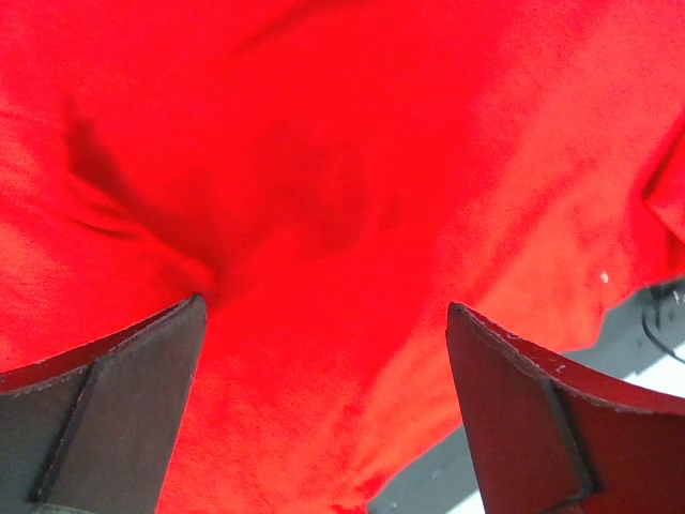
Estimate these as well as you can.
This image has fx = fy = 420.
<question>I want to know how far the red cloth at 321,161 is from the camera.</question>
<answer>16.2 cm.</answer>
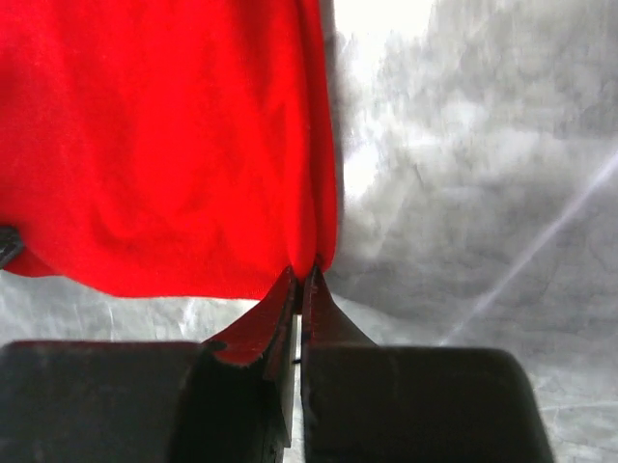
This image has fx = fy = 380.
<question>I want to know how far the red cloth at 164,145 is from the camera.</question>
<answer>14.5 cm.</answer>
